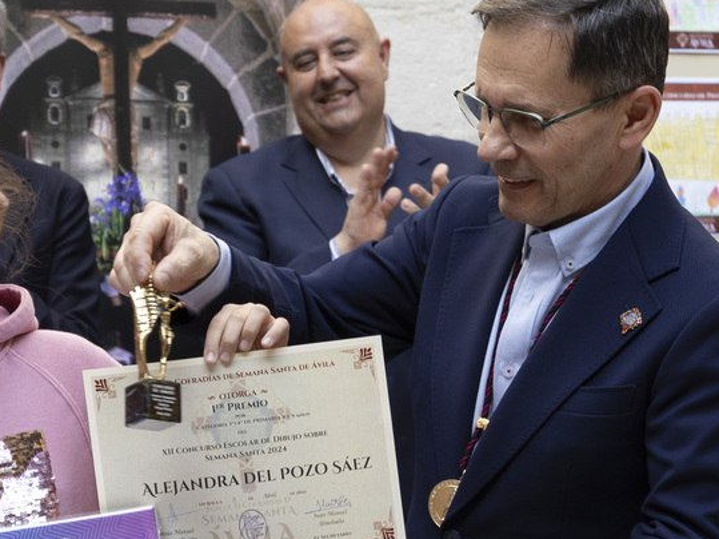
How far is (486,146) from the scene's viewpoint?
1.73 m

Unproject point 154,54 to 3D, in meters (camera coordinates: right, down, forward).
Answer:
(-0.59, -0.62, 3.70)

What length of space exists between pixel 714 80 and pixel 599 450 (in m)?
2.05

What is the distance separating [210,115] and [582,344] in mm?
2252

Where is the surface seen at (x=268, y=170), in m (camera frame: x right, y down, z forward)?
(-0.23, -0.25, 3.28)

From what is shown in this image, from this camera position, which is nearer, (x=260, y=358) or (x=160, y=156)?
(x=260, y=358)

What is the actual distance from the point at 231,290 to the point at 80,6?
2.07 m

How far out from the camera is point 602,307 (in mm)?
1698

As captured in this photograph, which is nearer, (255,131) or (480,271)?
(480,271)

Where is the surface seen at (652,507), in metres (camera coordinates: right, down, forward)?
(0.36, 0.29, 1.61)

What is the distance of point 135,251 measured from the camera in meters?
1.70

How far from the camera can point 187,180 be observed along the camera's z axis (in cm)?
373

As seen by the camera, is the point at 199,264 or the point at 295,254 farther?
the point at 295,254

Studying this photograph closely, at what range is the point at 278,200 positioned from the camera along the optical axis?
10.5 ft

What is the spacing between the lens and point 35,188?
2813mm

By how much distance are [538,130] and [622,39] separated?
15cm

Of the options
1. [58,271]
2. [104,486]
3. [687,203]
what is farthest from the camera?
[687,203]

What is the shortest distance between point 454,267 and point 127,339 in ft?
6.19

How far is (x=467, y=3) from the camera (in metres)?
3.92

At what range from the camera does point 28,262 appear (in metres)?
2.45

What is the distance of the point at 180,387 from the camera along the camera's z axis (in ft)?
5.09

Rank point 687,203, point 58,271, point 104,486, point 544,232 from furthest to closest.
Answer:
point 687,203 → point 58,271 → point 544,232 → point 104,486

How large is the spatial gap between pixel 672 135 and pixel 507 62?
1829 mm
